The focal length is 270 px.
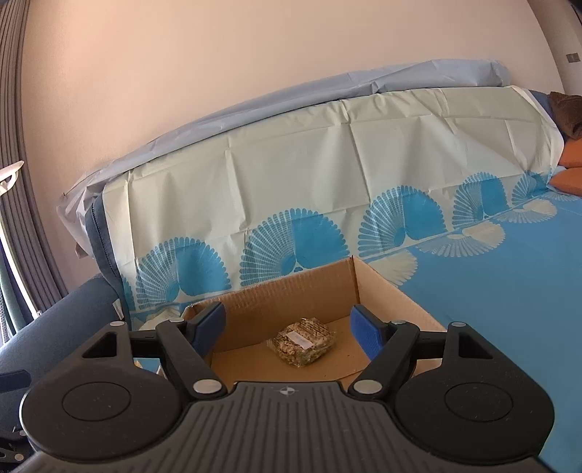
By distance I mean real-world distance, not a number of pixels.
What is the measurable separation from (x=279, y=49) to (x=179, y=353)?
951mm

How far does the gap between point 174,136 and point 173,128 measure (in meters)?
0.127

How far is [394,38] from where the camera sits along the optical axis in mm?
735

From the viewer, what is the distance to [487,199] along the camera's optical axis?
0.676 meters

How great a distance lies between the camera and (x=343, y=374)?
1.038 feet

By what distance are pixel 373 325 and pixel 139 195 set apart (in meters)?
0.717

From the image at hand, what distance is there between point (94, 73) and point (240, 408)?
46.53 inches

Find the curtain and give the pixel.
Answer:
[29,204]

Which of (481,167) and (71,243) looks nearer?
(481,167)

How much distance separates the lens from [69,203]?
27.20 inches

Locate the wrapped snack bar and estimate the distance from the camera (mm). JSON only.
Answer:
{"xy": [302, 340], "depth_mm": 366}

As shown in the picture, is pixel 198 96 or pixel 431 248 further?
pixel 198 96

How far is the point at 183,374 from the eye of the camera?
61mm

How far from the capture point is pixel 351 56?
750 mm

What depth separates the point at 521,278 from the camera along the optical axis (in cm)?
37.5

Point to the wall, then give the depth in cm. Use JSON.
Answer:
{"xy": [255, 73], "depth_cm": 75.0}

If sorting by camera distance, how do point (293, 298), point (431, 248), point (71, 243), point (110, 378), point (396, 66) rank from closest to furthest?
point (110, 378) < point (293, 298) < point (431, 248) < point (396, 66) < point (71, 243)

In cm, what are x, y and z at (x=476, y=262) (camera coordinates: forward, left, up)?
(49.4, -41.4, -3.9)

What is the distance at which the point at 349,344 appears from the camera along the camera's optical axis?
1.213 ft

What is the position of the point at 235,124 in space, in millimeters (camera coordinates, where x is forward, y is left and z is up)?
(660, 137, 316)
